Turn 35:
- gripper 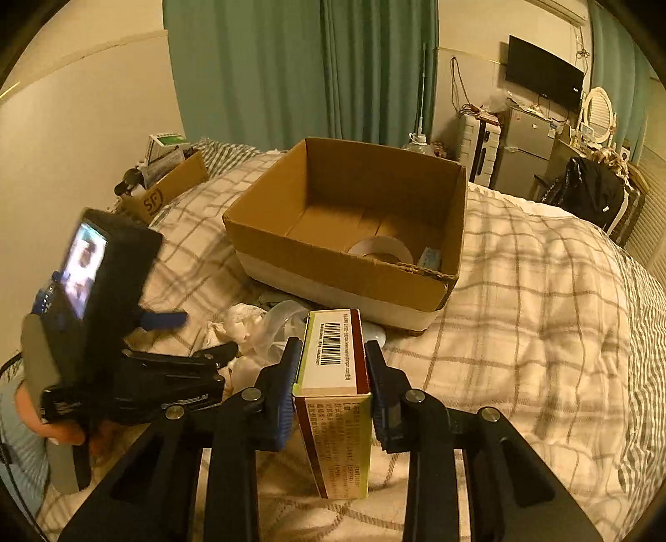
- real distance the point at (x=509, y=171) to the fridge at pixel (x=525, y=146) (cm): 24.7
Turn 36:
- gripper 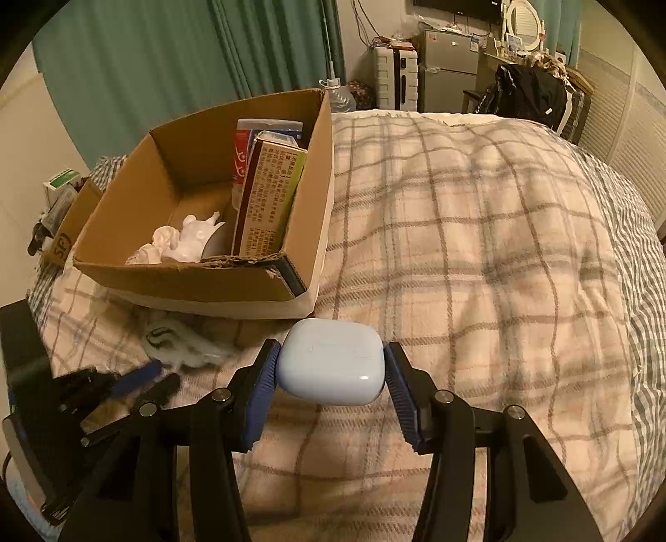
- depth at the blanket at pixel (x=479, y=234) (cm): 19.8
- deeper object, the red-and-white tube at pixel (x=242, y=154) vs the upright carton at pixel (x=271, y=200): red-and-white tube
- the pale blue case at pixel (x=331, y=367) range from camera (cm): 10.1
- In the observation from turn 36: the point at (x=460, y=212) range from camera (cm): 20.5
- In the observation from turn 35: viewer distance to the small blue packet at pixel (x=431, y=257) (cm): 25.3
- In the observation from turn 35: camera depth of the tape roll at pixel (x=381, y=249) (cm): 31.0
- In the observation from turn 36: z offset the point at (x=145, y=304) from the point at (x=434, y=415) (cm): 13.0
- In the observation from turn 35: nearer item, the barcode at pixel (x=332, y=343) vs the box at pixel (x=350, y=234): barcode
